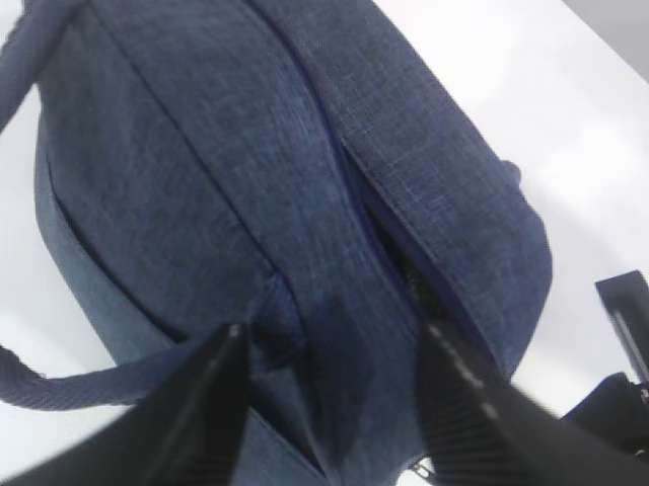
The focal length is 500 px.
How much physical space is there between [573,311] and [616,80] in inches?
12.51

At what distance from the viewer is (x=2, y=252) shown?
0.961ft

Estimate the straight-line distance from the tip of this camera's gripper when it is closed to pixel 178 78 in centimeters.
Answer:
8.8

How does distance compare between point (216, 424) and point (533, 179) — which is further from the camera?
point (533, 179)

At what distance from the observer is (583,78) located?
0.549m

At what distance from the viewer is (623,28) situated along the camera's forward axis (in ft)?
1.954

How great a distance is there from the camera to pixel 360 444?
0.135 meters

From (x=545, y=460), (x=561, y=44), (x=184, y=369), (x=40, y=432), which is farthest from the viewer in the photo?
(x=561, y=44)

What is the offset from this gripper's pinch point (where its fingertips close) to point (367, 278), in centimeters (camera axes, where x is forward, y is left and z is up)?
(1.3, -0.9, 2.1)

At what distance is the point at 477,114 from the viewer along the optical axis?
470mm

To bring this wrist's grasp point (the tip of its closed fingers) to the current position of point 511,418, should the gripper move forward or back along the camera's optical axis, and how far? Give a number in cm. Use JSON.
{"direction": "back", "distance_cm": 4.3}

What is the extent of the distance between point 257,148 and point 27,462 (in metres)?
0.222

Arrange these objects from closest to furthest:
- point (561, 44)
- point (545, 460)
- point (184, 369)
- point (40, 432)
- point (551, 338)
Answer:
point (545, 460), point (184, 369), point (40, 432), point (551, 338), point (561, 44)

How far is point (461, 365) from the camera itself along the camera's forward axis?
0.094m

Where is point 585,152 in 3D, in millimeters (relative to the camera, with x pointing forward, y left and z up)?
(489, -253, 72)

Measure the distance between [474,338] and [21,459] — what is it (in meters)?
0.238

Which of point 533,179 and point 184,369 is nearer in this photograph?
point 184,369

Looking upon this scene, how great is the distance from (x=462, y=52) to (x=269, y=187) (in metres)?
0.439

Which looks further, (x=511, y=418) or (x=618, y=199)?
(x=618, y=199)

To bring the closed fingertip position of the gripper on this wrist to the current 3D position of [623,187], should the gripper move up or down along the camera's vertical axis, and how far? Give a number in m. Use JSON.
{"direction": "up", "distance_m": 0.072}

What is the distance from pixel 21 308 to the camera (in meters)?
0.282

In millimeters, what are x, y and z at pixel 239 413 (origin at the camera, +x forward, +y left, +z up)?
(107, 18, -40)

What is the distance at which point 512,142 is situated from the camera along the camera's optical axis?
46.6 centimetres

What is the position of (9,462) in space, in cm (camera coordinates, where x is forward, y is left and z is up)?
(24.8, 15.6, -11.7)

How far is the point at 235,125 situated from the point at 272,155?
0.013m

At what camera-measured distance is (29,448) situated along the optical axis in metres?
0.253

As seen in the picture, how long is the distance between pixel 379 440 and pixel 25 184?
28.4cm
